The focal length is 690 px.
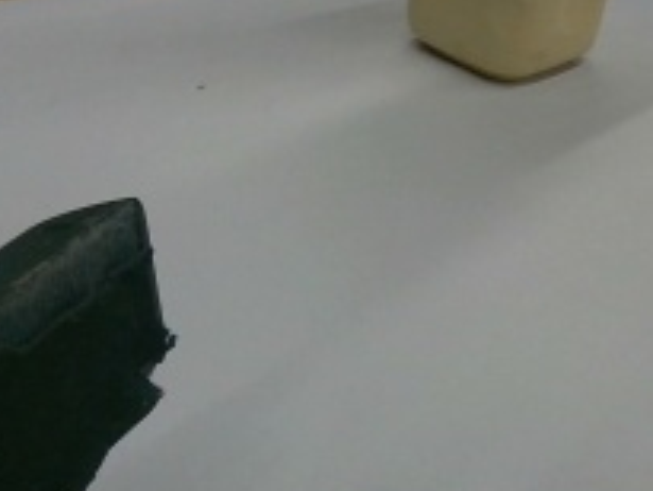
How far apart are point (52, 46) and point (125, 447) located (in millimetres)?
242

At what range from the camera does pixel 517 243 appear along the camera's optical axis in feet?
0.75

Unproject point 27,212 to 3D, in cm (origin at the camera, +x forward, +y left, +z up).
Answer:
(24.0, 9.3, 1.1)

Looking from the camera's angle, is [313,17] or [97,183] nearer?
[97,183]

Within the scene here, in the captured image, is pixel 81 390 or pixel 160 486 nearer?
pixel 81 390

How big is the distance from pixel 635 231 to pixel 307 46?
19.9cm

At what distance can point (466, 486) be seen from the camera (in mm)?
155

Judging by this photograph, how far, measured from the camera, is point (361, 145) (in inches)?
11.06

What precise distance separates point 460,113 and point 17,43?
0.685 ft

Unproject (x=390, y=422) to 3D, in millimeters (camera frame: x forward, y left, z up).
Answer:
(170, -16, -44)

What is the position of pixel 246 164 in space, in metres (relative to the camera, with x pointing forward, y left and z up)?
(0.267, 0.028, 0.030)

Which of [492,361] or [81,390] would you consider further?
[492,361]

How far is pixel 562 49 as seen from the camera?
1.078 feet

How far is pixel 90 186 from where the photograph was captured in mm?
253

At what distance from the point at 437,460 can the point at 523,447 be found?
2.2 cm

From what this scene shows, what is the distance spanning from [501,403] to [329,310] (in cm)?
5.7

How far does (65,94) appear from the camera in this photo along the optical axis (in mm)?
308

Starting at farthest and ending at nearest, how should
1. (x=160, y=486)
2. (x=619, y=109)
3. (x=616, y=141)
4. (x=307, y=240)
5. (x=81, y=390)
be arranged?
(x=619, y=109)
(x=616, y=141)
(x=307, y=240)
(x=160, y=486)
(x=81, y=390)

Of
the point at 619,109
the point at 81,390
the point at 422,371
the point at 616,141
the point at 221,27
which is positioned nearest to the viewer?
the point at 81,390

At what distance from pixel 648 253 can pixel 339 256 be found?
10.6 centimetres

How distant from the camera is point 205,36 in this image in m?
0.37

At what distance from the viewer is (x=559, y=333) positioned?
0.638 ft

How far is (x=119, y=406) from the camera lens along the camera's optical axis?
3.27 inches
